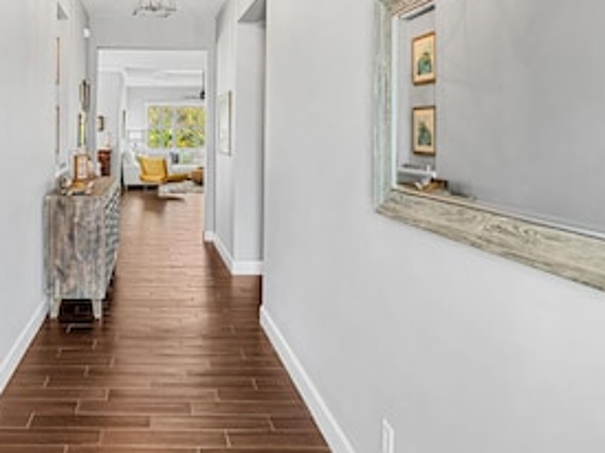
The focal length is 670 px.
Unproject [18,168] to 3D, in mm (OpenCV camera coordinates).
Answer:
(-1560, -310, 3461)

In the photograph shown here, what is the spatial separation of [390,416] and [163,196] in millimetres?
10534

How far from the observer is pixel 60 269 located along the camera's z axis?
4275 mm

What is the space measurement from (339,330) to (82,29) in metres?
4.96

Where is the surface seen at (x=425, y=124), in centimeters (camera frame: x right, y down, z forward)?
(33, -30, 198)

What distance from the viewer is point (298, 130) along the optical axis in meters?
3.44

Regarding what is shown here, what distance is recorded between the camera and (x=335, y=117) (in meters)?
2.78

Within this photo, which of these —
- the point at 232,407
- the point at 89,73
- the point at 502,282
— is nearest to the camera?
the point at 502,282

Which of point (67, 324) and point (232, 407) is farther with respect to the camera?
point (67, 324)

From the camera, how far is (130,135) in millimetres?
16079

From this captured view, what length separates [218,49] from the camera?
7.06m

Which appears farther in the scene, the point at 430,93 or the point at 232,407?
the point at 232,407

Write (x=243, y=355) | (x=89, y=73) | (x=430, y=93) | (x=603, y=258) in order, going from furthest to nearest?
(x=89, y=73) > (x=243, y=355) > (x=430, y=93) > (x=603, y=258)

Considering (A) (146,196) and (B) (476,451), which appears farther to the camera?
(A) (146,196)

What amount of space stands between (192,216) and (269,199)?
18.5 feet

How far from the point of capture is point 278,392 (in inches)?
136

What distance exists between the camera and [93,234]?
169 inches

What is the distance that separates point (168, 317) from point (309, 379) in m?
1.60

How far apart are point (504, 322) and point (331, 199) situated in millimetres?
1364

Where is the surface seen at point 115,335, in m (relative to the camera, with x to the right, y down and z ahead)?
(-1.16, 0.67, 4.11)

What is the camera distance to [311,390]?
3.22 metres

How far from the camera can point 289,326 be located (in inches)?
148

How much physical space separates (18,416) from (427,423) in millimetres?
1859
